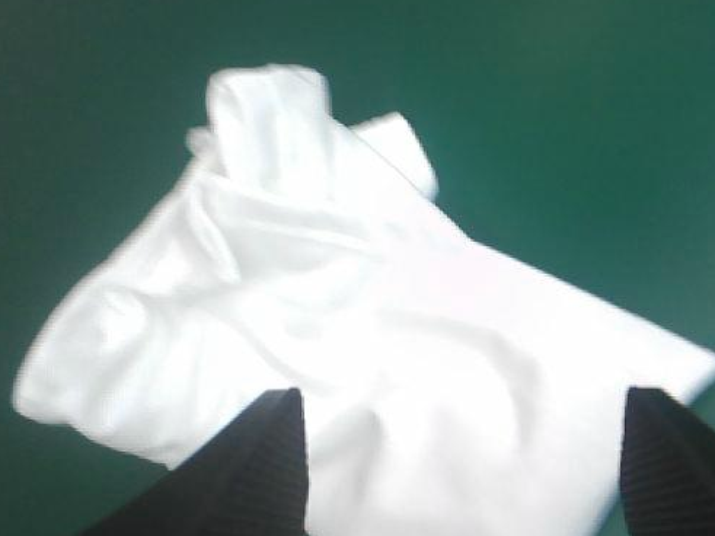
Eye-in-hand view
Need the left-right offset of the T-shirt @ (x=380, y=373) wrt the fingertips.
Options: 3.3 centimeters left | 3.3 centimeters right
-> 3.3 centimeters left
How far does the hand have to reach forward to get level with the T-shirt @ (x=380, y=373)?
Options: 17.7 centimeters | 33.5 centimeters
-> 17.7 centimeters
